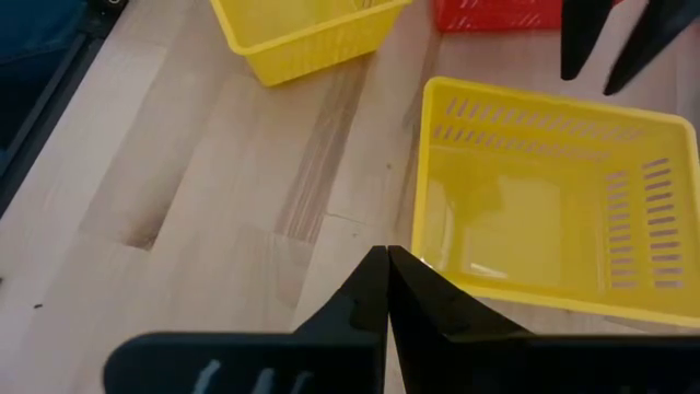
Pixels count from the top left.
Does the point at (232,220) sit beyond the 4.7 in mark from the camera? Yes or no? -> Yes.
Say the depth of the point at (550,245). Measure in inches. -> It's roughly 9 in from the lens.
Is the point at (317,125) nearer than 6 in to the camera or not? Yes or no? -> No.
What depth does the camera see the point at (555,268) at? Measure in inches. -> About 9 in.
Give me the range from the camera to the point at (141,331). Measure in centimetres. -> 20 cm or so.
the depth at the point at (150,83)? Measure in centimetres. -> Its depth is about 24 cm.
